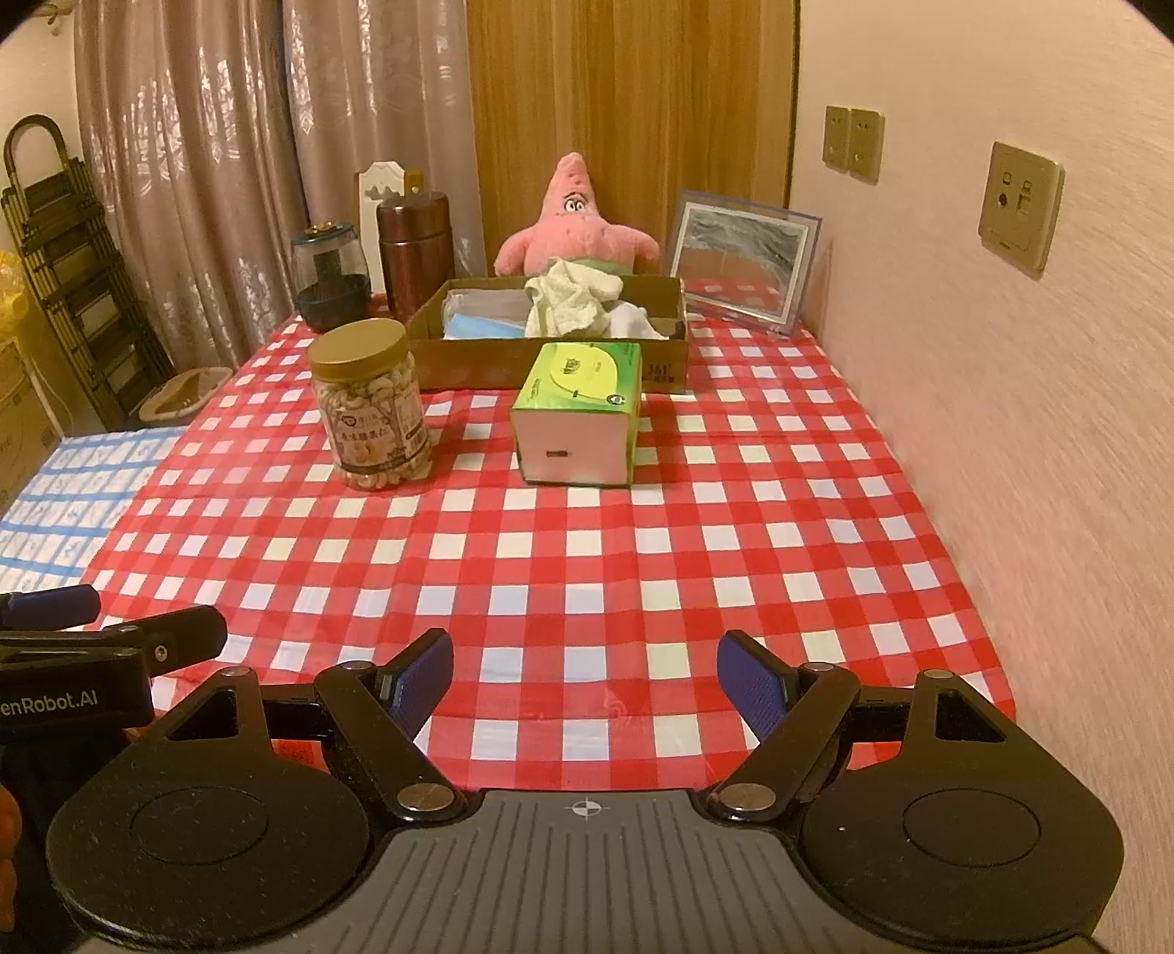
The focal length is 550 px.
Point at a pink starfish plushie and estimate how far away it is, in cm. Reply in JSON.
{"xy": [569, 230], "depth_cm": 68.9}
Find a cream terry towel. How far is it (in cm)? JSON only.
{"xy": [572, 293], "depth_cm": 58.5}
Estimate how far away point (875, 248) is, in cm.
50.0
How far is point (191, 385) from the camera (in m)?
1.794
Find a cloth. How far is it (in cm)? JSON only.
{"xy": [768, 514], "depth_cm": 44.3}
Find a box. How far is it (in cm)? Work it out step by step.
Position in the image: (577, 409)
Edge pixels: (512, 409), (639, 415)
Apparent size = √((639 - 512)² + (415 - 409)²) = 127 px
True size ≈ 10.1 cm
Distance = focal length · true size / apparent size = 550 · 10.1 / 127 = 43.7 cm
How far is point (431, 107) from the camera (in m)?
1.296
